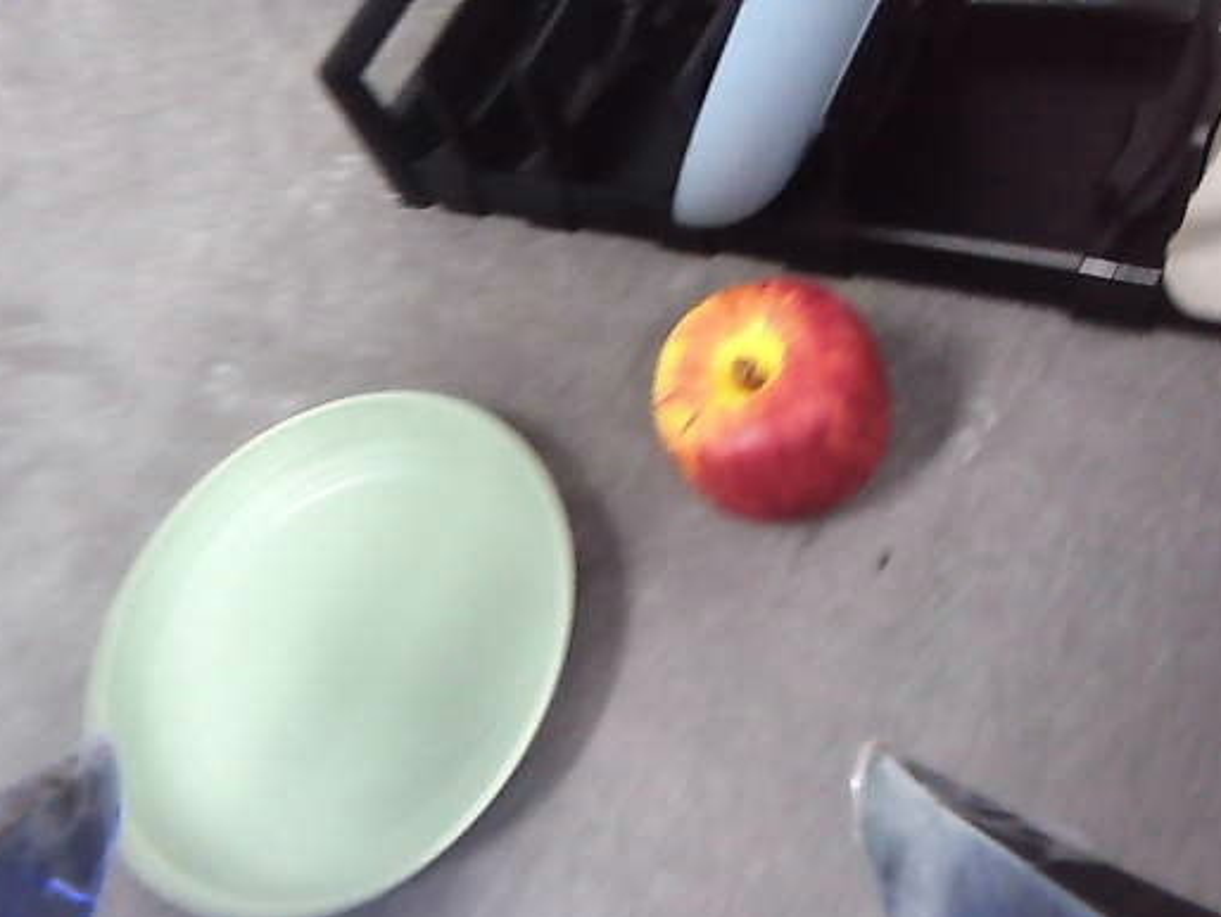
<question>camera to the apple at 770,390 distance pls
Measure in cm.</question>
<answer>About 31.3 cm.</answer>
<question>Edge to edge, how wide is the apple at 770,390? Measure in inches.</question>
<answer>Around 2.7 in across.</answer>
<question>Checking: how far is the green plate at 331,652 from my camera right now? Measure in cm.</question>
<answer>Around 41.5 cm.</answer>
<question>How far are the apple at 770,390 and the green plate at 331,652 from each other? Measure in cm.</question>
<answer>Looks like 19.6 cm.</answer>
